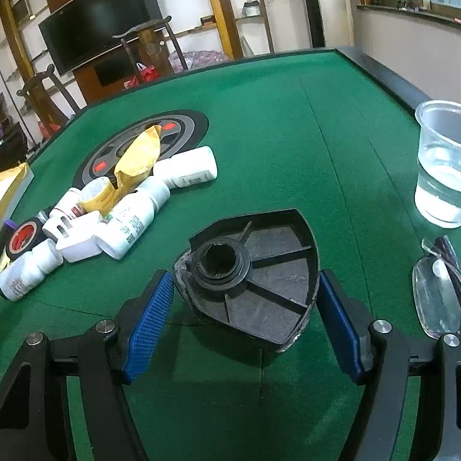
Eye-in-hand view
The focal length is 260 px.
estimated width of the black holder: 59 mm
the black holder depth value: 105 mm
